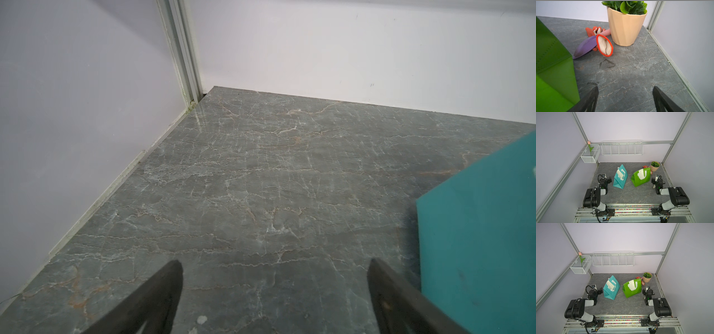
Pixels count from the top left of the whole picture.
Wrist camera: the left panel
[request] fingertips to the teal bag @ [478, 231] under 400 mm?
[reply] yes
